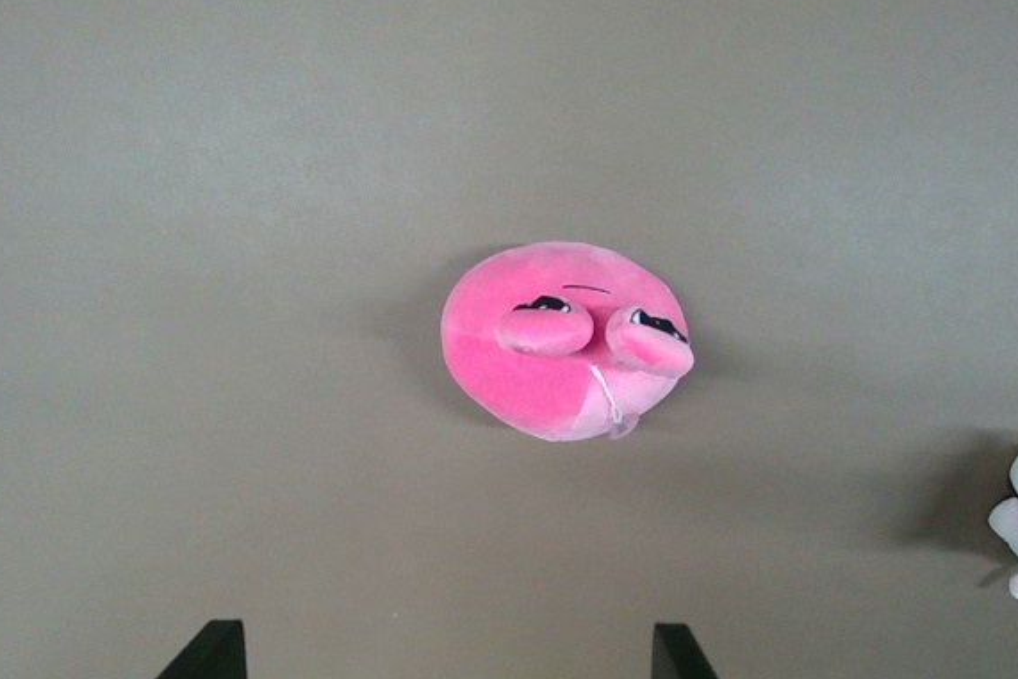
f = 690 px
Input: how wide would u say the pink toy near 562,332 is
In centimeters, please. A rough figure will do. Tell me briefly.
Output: I'd estimate 16 cm.
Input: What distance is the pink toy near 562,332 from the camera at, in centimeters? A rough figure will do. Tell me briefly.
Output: Roughly 42 cm from the viewpoint.
